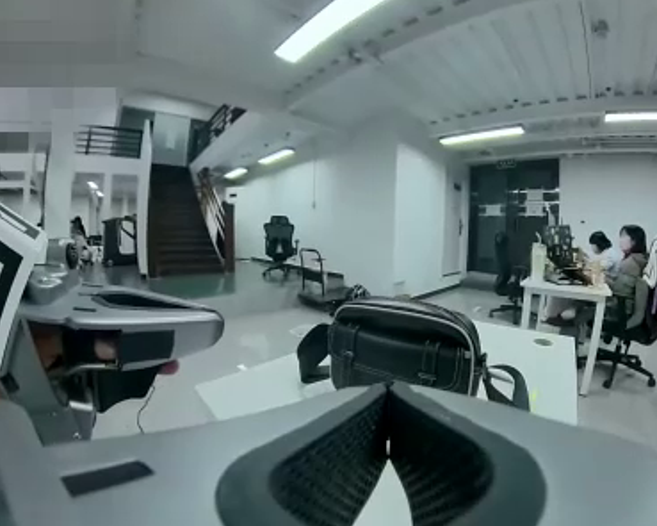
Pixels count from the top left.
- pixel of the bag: (397, 341)
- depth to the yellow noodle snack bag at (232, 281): not found
